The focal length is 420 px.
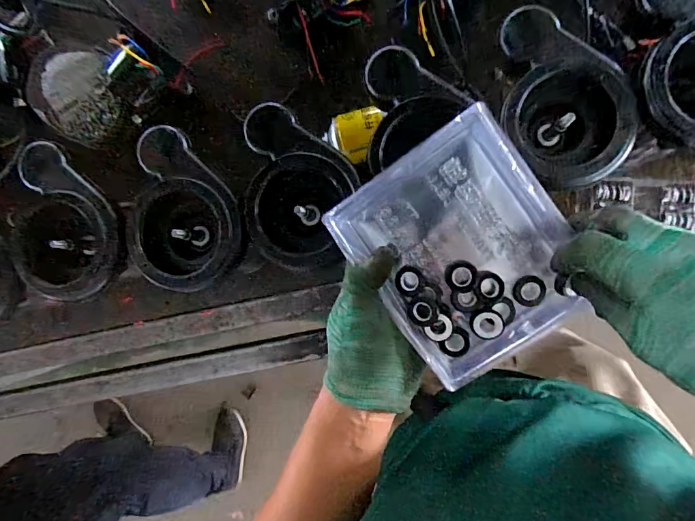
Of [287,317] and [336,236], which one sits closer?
[336,236]

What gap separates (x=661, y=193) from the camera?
512 millimetres

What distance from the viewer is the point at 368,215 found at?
35.5 centimetres

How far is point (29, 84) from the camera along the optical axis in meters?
0.598

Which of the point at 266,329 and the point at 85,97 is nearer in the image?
the point at 85,97

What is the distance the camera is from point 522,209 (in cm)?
33.8

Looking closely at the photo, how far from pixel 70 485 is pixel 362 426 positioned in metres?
1.086

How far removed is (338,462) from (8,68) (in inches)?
27.34

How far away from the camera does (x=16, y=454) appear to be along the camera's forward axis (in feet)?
3.518

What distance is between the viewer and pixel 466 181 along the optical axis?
13.43 inches

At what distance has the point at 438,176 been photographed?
1.133ft

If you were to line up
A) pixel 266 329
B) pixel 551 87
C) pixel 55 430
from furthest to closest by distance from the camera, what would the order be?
pixel 55 430, pixel 266 329, pixel 551 87

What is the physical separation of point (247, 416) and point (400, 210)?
1.291 m

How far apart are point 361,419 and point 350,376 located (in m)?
0.046

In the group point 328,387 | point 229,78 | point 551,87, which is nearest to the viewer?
point 328,387

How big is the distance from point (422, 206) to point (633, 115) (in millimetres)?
210

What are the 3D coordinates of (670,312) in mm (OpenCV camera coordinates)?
(177, 29, 230)

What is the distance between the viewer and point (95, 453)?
1.259 meters

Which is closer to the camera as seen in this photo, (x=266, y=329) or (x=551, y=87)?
(x=551, y=87)

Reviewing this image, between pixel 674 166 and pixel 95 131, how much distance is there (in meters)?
0.784

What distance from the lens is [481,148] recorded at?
0.335 metres

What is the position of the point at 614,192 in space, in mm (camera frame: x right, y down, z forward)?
(329, -83, 517)

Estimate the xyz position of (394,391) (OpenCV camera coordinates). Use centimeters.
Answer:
(3.7, 10.3, 33.0)
